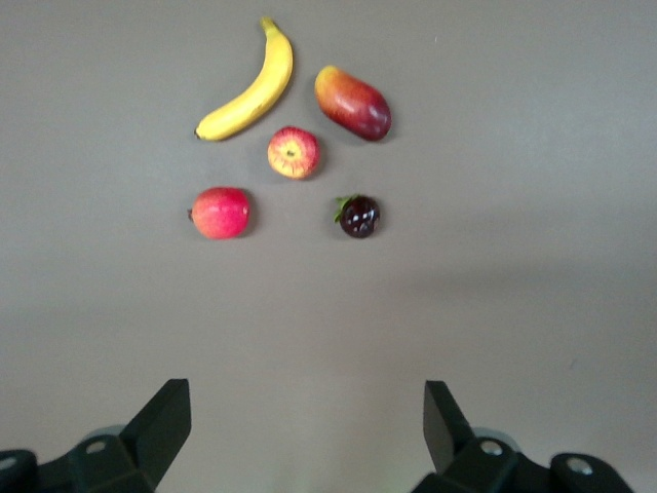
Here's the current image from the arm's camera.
> In the camera image, is it false that the plain red round fruit located at (221, 213) isn't on the red-orange mango's left?
Yes.
> Which of the red-orange mango or the plain red round fruit located at (221, 213) could be slid left, as the camera sees it, without getting any closer to the other?
The plain red round fruit.
> When pixel columns are numbered from the right, which object has the smaller column index, the dark purple fruit located at (359, 216) or the yellow banana?
The dark purple fruit.
> Calling sorted(objects, key=lambda o: o.y) on pixel coordinates with y pointing down, which is first, the yellow banana or the plain red round fruit located at (221, 213)?
The yellow banana.
> Would a right-to-left scan of this photo reach the dark purple fruit located at (359, 216) before the yellow banana?
Yes.
